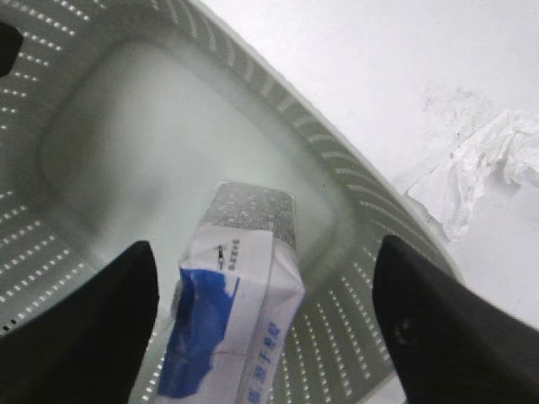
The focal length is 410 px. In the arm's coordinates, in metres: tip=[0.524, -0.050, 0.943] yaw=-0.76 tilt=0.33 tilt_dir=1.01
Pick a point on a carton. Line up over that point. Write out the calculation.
Carton: pixel (239, 319)
Going straight down, the gripper lands at: (267, 273)
Error right in the image ≈ -0.008 m
Error up in the image ≈ -0.012 m
Image right, in the arm's axes = (cos(yaw), sin(yaw)) = (cos(-0.76), sin(-0.76)) = (0.725, -0.689)
Image up, in the arm's axes = (-sin(yaw), cos(yaw)) = (0.689, 0.725)
Move = error right · image right + error up · image up = -0.008 · (0.725, -0.689) + (-0.012) · (0.689, 0.725) = (-0.014, -0.003) m
Target = tip + move = (0.524, -0.050) + (-0.014, -0.003) = (0.510, -0.053) m
Distance to move = √((-0.014)² + (-0.003)²) = 0.014 m
Lined up already (within 0.02 m)? 0.014 < 0.02, so yes
